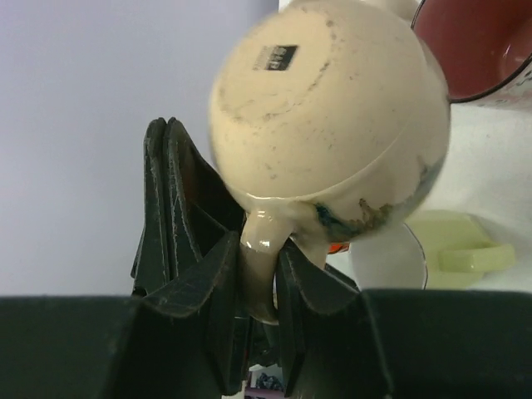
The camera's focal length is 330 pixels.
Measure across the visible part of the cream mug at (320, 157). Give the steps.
Physical size ≈ 9.1 cm
Edge pixels: (233, 50), (377, 228)
Apparent size = √((377 − 233)² + (228 − 50)²) = 229 px
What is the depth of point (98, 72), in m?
0.518
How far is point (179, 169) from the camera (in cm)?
13.6
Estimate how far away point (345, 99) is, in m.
0.109
